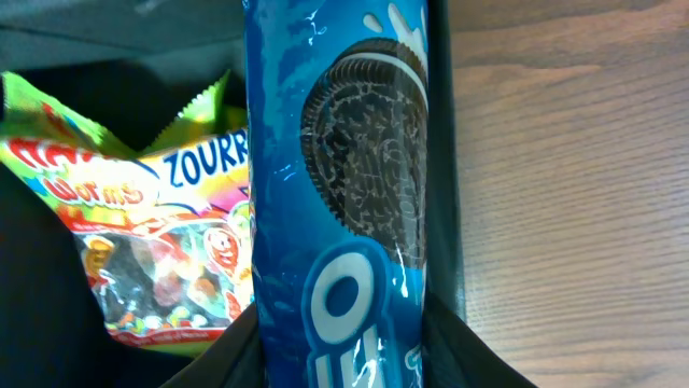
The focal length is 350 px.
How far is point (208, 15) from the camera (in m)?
0.149
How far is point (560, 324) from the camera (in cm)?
19.8
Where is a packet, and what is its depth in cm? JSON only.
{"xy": [152, 209], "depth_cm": 14.3}
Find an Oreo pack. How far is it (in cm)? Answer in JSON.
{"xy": [338, 63], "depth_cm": 6.5}
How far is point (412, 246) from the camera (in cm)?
7.0
